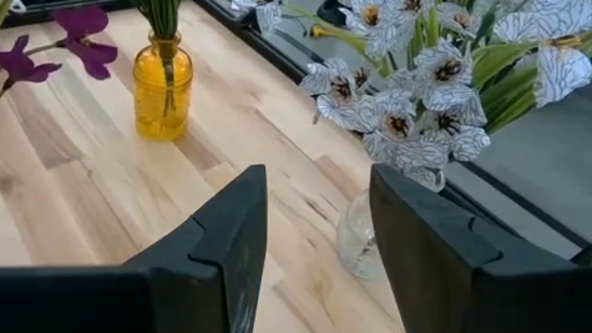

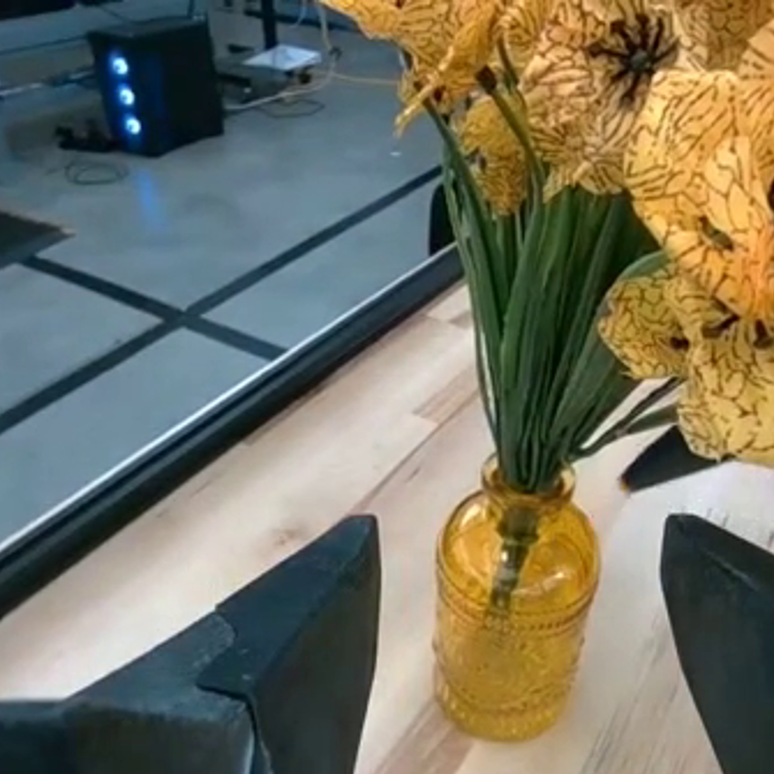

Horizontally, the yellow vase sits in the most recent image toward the right.
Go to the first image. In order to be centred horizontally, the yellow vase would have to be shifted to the right.
